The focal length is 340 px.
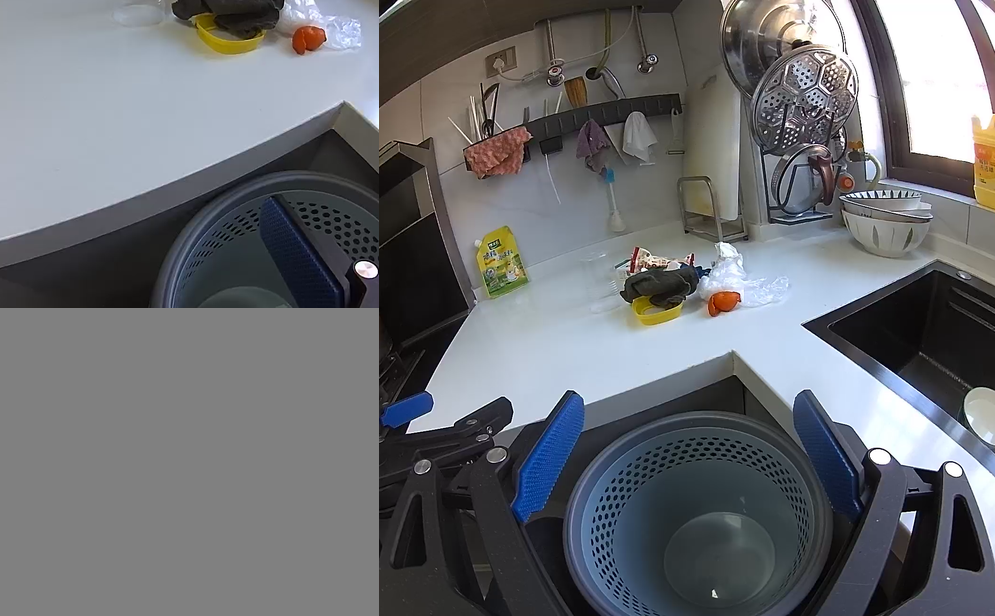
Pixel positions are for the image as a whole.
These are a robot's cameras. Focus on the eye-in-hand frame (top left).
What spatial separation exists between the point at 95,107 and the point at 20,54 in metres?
0.126

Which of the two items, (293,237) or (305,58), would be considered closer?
(293,237)

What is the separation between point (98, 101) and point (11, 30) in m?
0.181

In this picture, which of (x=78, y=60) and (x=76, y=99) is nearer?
(x=76, y=99)

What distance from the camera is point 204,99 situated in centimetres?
29.3

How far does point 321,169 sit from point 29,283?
0.339 m

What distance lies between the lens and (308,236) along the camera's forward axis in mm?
94

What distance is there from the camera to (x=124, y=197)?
220 mm

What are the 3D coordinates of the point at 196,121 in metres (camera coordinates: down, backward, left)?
(-0.026, -0.273, -0.006)

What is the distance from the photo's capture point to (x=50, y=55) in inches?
12.49

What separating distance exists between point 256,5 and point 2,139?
28.2cm

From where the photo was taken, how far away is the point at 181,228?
0.311m

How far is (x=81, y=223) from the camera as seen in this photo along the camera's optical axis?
21.2cm

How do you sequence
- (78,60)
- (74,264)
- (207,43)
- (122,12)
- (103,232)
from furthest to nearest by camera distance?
(122,12), (207,43), (78,60), (74,264), (103,232)

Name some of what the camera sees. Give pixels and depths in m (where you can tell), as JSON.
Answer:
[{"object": "crinkled clear plastic bag", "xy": [313, 8]}, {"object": "yellow lid", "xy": [226, 42], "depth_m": 0.330}, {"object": "orange scrap", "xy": [308, 40], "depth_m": 0.356}, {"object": "dark crumpled rag", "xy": [229, 3], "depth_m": 0.335}, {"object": "worktop", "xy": [23, 106], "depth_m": 0.264}]

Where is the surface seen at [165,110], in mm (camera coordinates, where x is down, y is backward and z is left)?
(-35, -279, 20)

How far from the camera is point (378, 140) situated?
29.0 centimetres

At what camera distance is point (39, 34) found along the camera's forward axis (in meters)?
0.346
